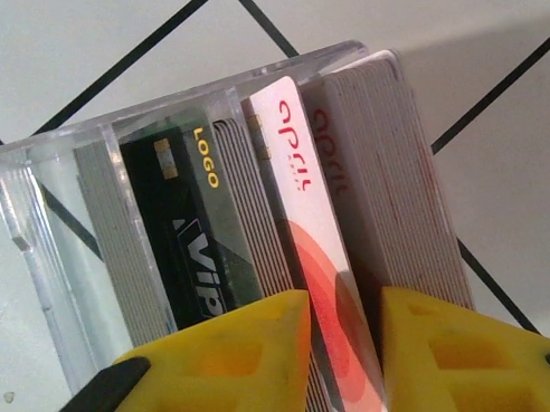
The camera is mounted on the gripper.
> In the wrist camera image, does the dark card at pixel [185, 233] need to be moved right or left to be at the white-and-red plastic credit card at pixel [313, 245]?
right
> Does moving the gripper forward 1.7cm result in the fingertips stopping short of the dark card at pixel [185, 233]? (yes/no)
Yes.
